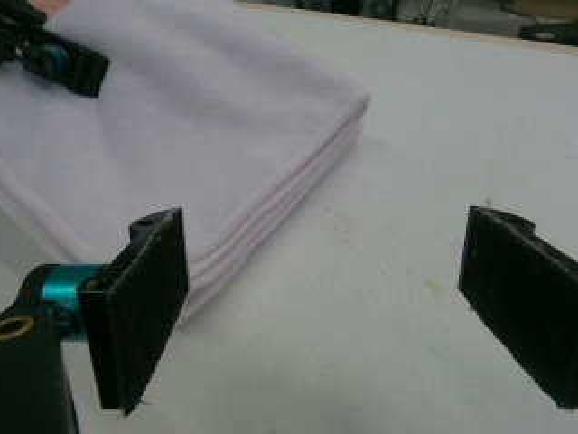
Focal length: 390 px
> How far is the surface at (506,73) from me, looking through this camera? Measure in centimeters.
33.7 cm
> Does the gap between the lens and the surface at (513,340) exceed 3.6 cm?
yes
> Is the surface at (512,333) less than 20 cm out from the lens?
yes
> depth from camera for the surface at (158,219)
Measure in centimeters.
9.5 cm
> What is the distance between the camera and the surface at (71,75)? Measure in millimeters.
236 mm
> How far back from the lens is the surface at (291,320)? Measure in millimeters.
179 mm
